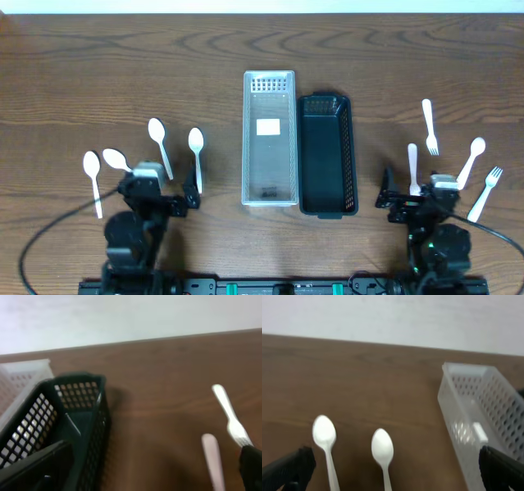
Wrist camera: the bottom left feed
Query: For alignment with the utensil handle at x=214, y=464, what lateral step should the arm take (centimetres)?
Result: Should be 8.9 centimetres right.
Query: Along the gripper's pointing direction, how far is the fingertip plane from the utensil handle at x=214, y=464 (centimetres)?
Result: Close to 12.6 centimetres.
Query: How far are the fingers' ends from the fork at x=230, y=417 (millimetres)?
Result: The fork at x=230, y=417 is 274 millimetres away.
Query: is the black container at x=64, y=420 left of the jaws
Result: yep
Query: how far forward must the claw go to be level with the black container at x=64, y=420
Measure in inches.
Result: 9.0 inches along the approach axis.
